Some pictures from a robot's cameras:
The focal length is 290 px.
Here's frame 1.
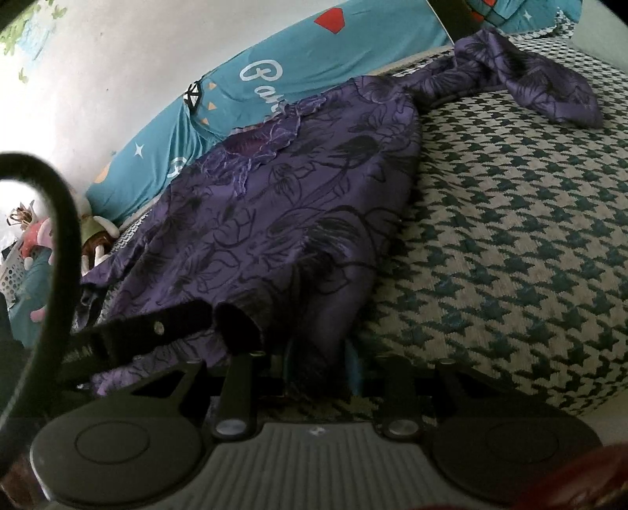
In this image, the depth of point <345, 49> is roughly 44.7 cm.
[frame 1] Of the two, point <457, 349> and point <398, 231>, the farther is point <398, 231>.
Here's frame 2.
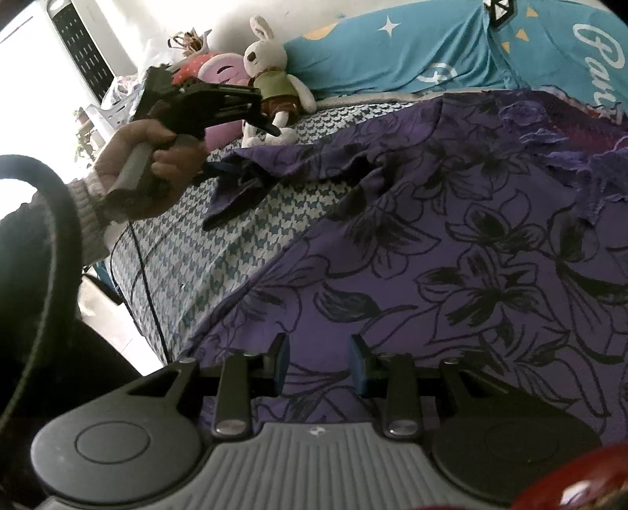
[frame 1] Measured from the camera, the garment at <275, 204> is 33.2 cm away.
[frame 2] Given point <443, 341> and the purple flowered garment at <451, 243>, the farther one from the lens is the purple flowered garment at <451, 243>.
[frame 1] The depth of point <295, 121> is 42.8 cm.
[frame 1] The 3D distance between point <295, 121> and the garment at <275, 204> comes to 19.1 cm.
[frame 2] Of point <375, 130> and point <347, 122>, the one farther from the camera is point <347, 122>.
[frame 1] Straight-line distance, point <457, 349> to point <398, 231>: 10.0 cm.
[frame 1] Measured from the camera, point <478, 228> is 18.2 cm away.
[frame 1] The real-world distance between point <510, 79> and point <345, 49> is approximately 36.6 cm.
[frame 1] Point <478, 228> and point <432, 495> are 18.7 cm apart.
